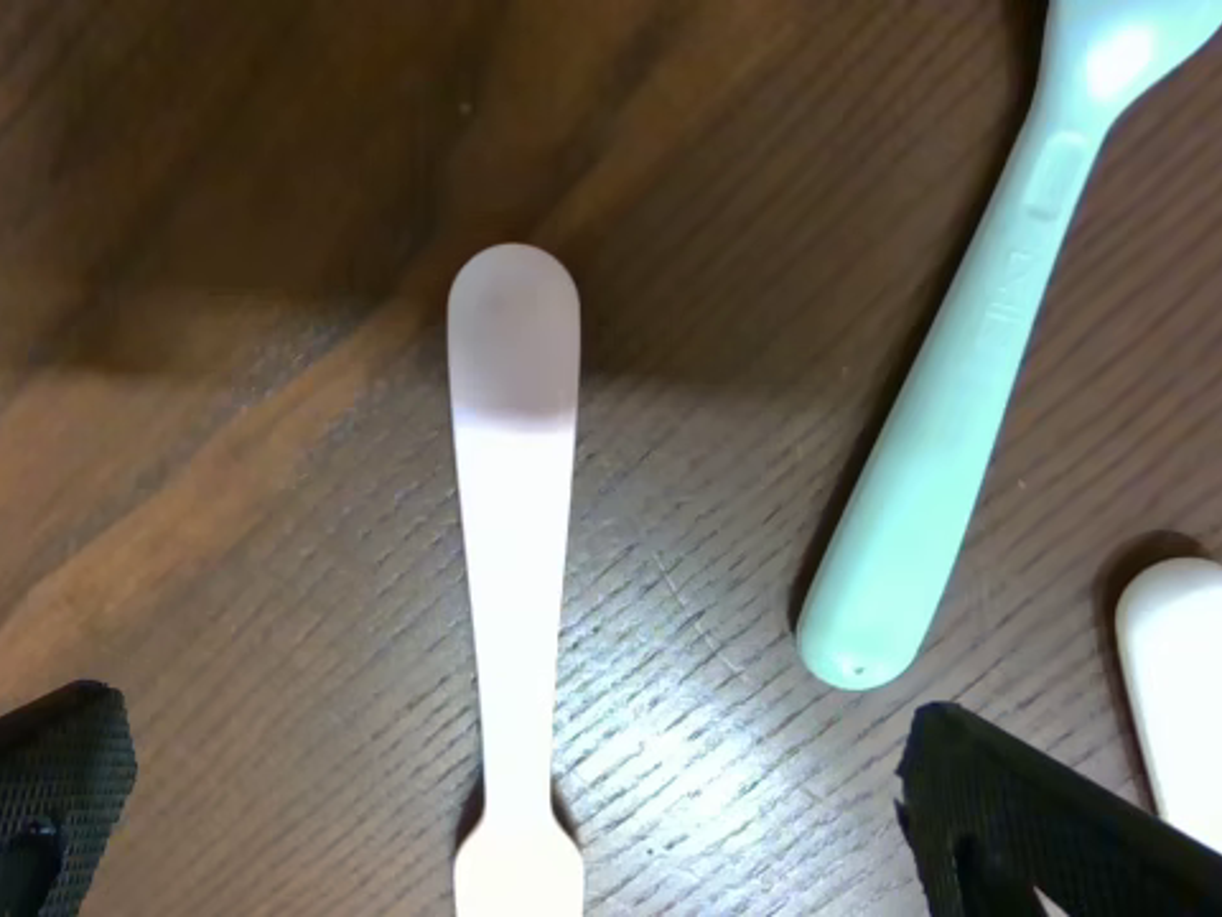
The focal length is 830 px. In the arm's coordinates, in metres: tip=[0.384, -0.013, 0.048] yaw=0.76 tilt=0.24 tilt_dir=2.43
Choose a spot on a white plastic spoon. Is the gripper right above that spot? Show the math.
White plastic spoon: at (512, 296)
Spot straight below the gripper: (517, 588)
Error right in the picture ≈ -0.001 m
Error up in the picture ≈ 0.052 m
Picture right, in the arm's axes = (cos(yaw), sin(yaw)) = (cos(0.76), sin(0.76)) = (0.725, 0.689)
Picture up, in the arm's axes = (-sin(yaw), cos(yaw)) = (-0.689, 0.725)
Move = error right × picture right + error up × picture up = -0.001 × (0.725, 0.689) + 0.052 × (-0.689, 0.725) = (-0.037, 0.037) m
Target = tip + move = (0.384, -0.013) + (-0.037, 0.037) = (0.347, 0.024) m
Length of the move = √((-0.037)² + 0.037²) = 0.052 m
Lined up (within 0.02 m)? 0.052 ≥ 0.02, so no
